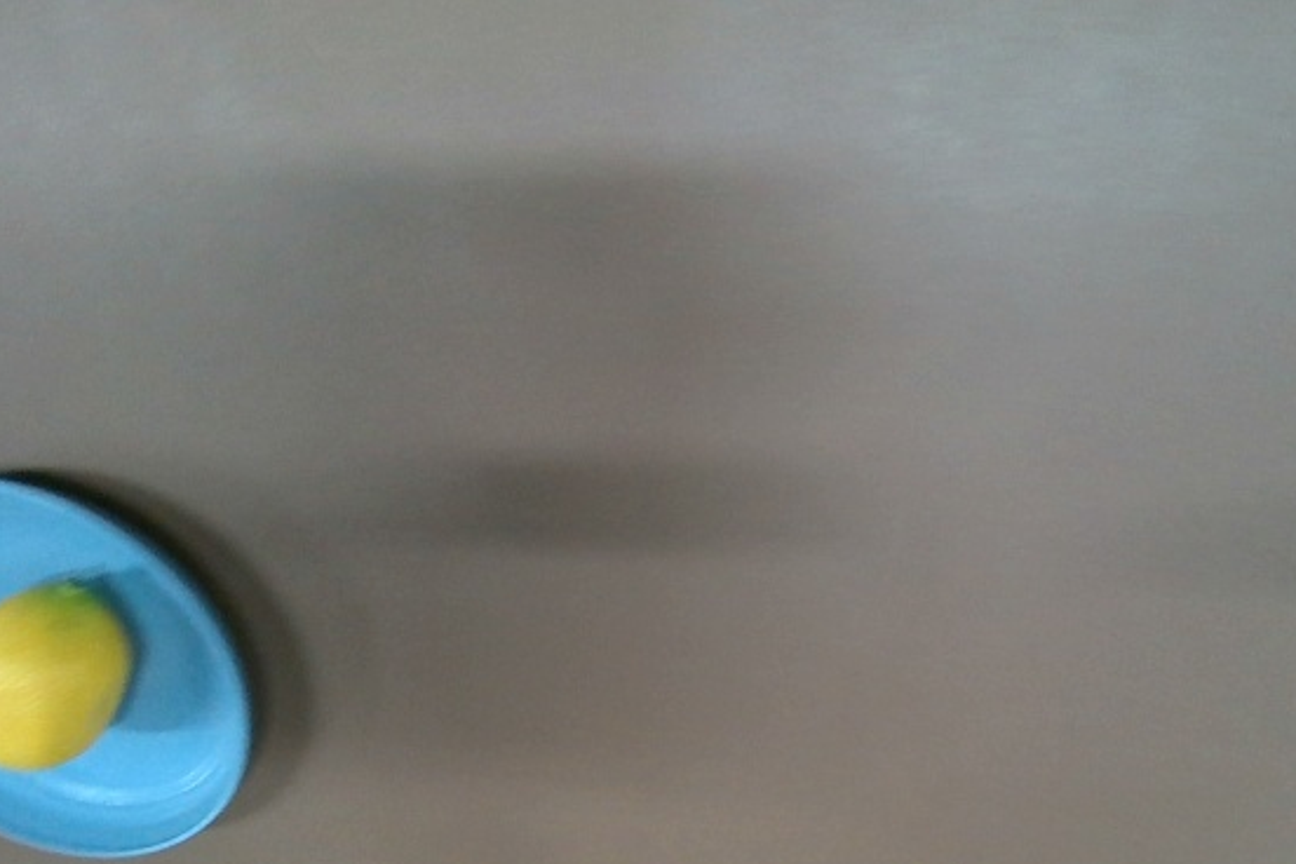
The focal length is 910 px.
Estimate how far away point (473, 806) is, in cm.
45.1
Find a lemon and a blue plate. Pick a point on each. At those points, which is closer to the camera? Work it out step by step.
Lemon: pixel (43, 660), depth ≈ 37.4 cm
Blue plate: pixel (165, 771), depth ≈ 44.7 cm
Comparison: 37.4 < 44.7
Closer to the camera: lemon
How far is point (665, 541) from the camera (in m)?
0.383
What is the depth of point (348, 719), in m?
0.437
